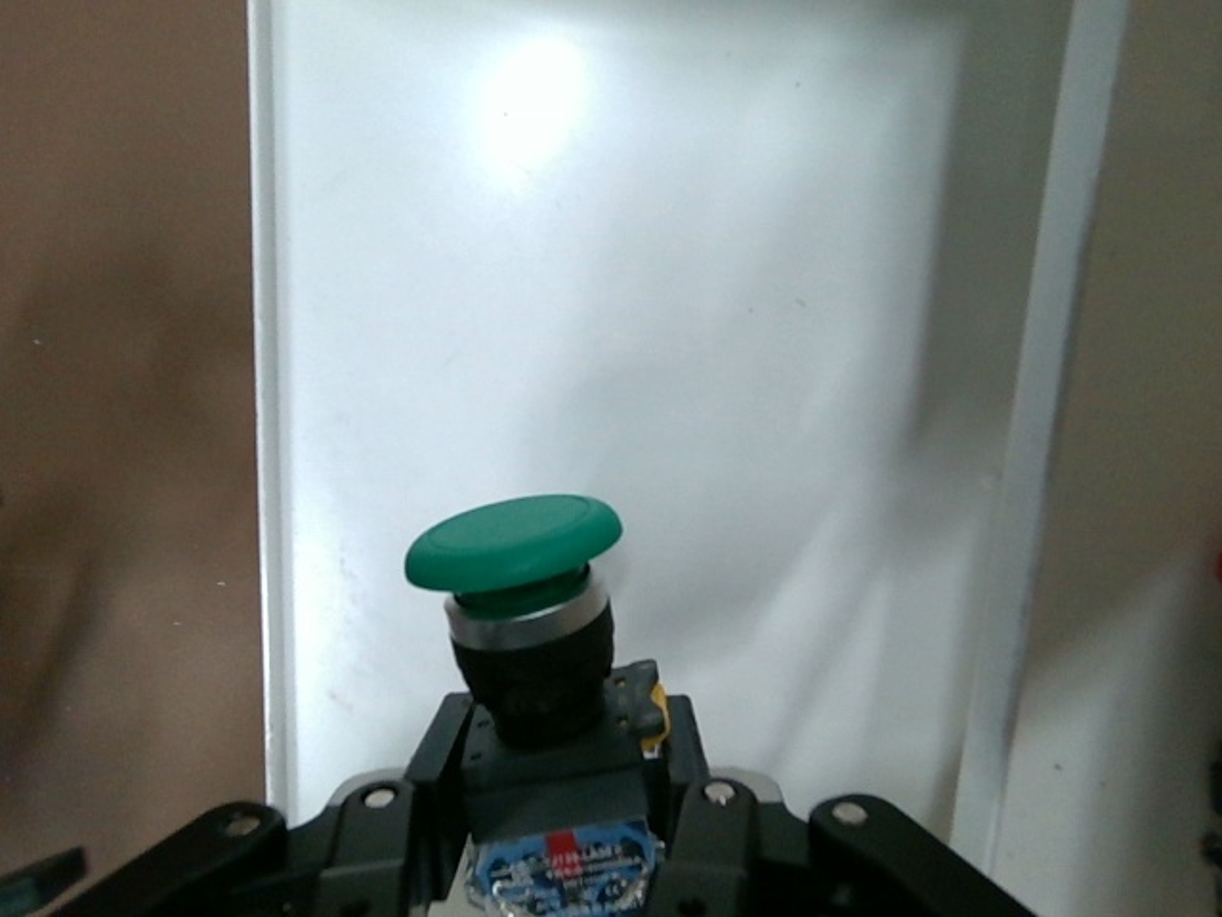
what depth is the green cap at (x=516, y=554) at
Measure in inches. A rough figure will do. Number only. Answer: 5
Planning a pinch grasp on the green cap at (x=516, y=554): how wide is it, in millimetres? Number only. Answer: 39
